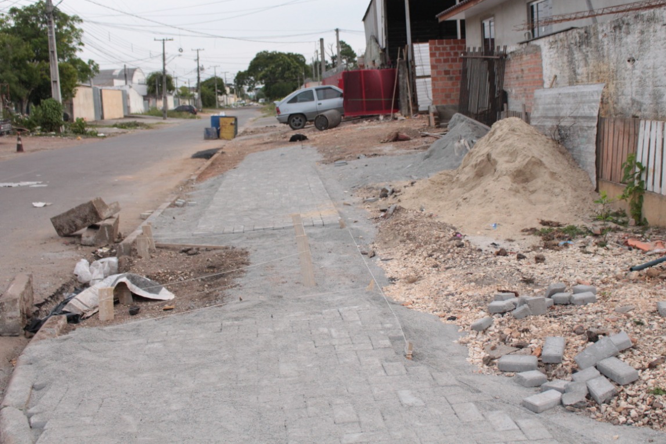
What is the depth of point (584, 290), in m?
4.80
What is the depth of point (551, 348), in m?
3.90
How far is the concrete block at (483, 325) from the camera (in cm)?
453.9
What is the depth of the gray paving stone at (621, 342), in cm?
381.6
